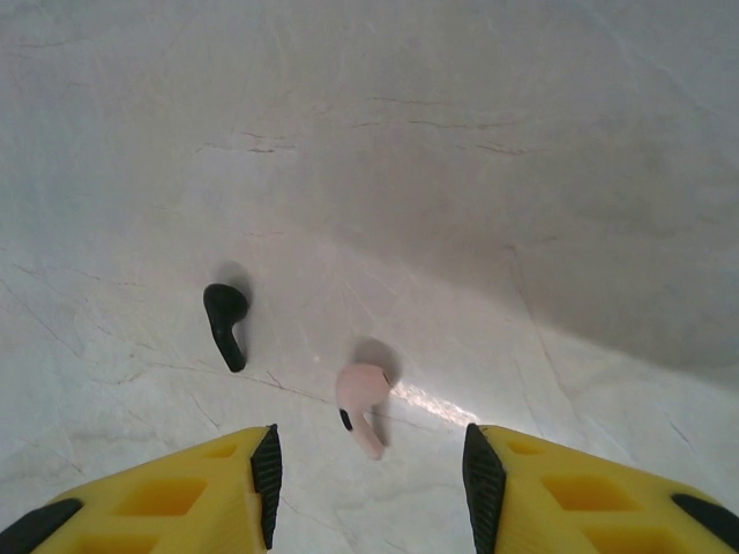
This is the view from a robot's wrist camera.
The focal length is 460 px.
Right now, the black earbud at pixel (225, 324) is 7.8 centimeters from the gripper tips.
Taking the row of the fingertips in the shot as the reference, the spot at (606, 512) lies below it.
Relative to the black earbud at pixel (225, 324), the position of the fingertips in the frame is lower.
